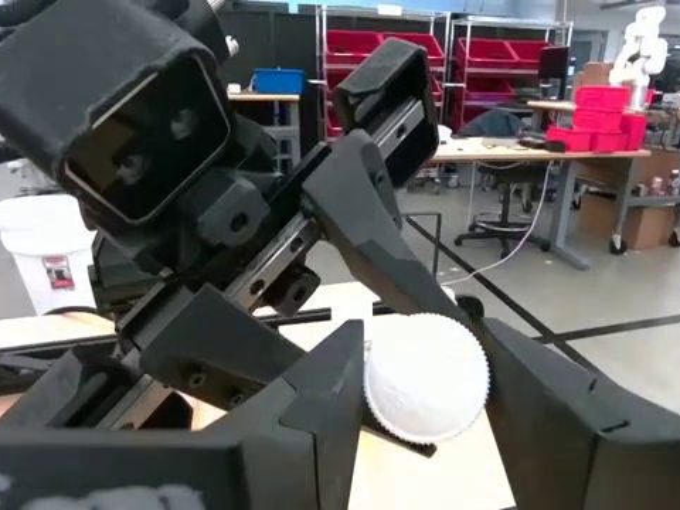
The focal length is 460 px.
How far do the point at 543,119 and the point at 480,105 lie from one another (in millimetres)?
987

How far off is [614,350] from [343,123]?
2.291 m

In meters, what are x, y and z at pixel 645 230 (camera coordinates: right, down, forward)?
(2.200, -0.178, 3.130)

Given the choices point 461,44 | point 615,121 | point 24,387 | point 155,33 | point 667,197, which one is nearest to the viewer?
point 155,33

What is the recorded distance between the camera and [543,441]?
7.0 cm

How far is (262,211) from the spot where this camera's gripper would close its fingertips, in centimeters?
7.3

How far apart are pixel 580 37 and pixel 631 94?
266.3 cm

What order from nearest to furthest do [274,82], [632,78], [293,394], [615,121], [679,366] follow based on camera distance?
[293,394]
[679,366]
[615,121]
[632,78]
[274,82]

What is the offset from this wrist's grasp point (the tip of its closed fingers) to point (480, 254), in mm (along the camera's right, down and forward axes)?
(971, -23, 3043)

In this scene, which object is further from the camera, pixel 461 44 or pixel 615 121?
pixel 461 44

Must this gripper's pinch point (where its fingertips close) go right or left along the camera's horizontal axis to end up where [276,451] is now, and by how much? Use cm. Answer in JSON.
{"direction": "left", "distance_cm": 2.5}

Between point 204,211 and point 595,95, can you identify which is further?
point 595,95

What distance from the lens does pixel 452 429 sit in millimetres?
92

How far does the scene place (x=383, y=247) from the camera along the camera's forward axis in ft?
0.465

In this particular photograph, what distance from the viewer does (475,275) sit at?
9.289ft

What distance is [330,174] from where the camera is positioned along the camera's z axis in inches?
5.67

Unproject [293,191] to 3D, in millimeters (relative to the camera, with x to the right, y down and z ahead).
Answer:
(-16, -22, 161)

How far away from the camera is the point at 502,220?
3.294 metres

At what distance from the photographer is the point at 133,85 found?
0.371ft

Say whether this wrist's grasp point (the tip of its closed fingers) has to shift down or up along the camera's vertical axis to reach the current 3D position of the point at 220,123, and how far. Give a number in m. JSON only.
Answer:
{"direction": "up", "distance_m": 0.059}

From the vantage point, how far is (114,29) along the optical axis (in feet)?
0.383

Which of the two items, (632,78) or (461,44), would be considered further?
(461,44)

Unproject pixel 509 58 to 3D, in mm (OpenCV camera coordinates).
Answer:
(1741, -2016, 4582)

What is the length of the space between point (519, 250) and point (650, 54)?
1462 millimetres

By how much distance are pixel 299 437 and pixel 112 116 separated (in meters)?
0.093

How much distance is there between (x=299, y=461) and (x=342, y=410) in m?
0.023

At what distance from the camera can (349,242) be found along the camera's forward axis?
14.4 centimetres
